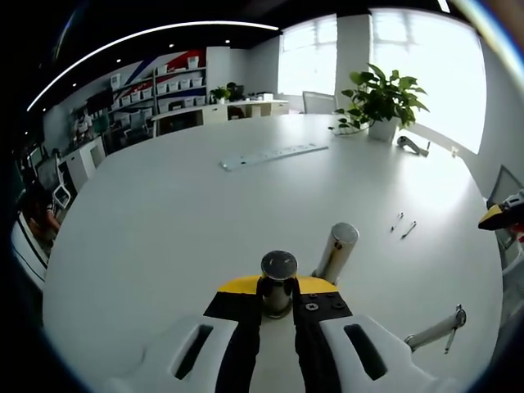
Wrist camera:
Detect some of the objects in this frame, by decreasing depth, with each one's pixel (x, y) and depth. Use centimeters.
1. white storage bin: [200, 101]; 392.3 cm
2. white storage bin: [189, 101]; 377.0 cm
3. white storage bin: [163, 107]; 351.1 cm
4. white storage bin: [184, 83]; 344.0 cm
5. white storage bin: [147, 113]; 328.7 cm
6. white storage bin: [192, 61]; 319.5 cm
7. white storage bin: [161, 88]; 319.5 cm
8. green potted plant: [220, 94]; 253.7 cm
9. office chair: [314, 102]; 140.0 cm
10. green potted plant: [382, 104]; 52.2 cm
11. white power strip: [231, 164]; 34.5 cm

